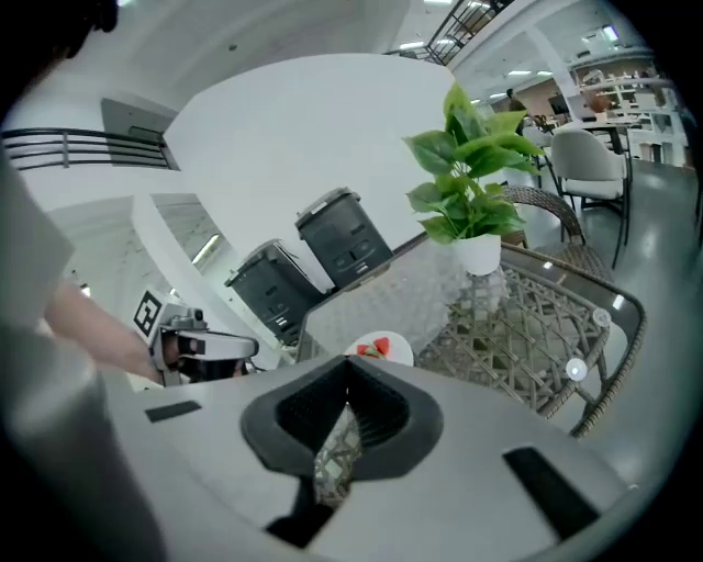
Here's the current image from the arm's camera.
Q1. Estimate the camera's range to the surface at (470, 295). Reply in plain English.
A1. About 1 foot from the camera.

Q2. What is the depth value of the surface at (235, 317)? Reply in plain English.
A2. It's 5 feet away.

Q3. What's the distance from my viewpoint to the surface at (209, 200)? Reply in plain English.
A3. 6 feet, roughly.

Q4. Tell me how far into the scene the surface at (320, 258) sits, measured from the camera. Reply in plain English.
A4. 5 feet from the camera.

Q5. Is the surface at (357, 334) nearer the camera than the surface at (445, 246), or is it the reverse? Reply in plain English.
A5. The surface at (357, 334) is in front.

Q6. From the camera, how far is the surface at (394, 142)? Reply in plain English.
A6. That's 5 feet.

Q7. Measure the straight-line distance from the surface at (445, 246) to the surface at (320, 258). Reply in plain English.
A7. The distance is about 4 feet.

